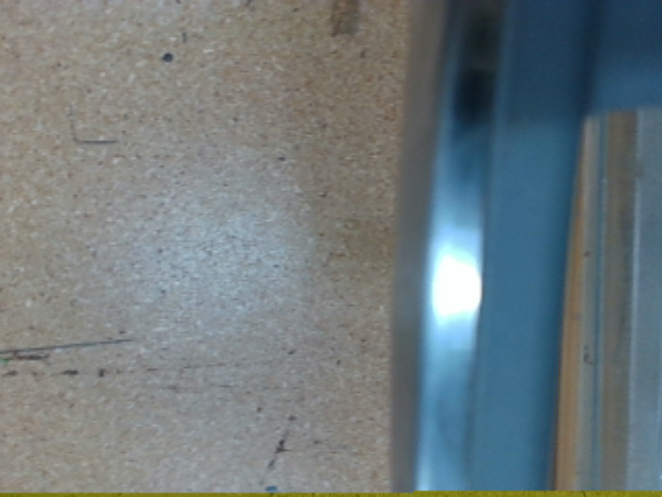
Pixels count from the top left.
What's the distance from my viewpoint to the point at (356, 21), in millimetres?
261 millimetres
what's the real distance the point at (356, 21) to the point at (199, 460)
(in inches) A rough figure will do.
8 inches
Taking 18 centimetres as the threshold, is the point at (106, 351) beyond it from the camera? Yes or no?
Yes
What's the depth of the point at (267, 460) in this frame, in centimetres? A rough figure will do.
29 centimetres
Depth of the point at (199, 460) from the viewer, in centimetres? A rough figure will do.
29 centimetres
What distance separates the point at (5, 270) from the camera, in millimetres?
263 millimetres
